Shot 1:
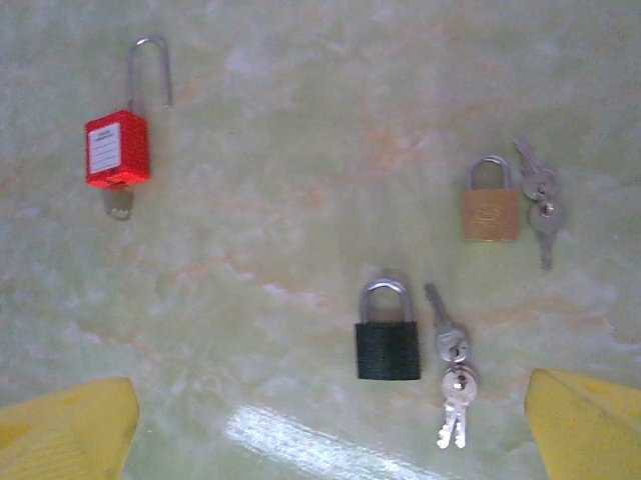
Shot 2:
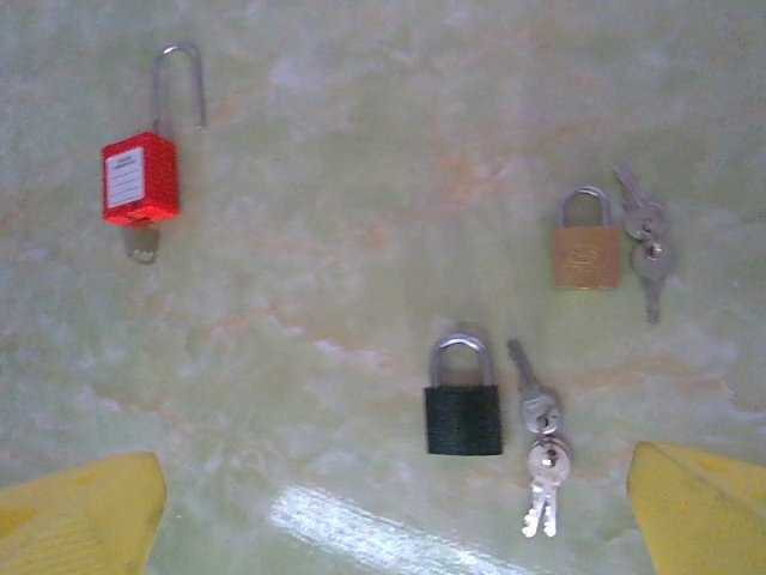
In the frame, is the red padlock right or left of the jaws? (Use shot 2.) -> left
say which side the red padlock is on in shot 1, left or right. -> left
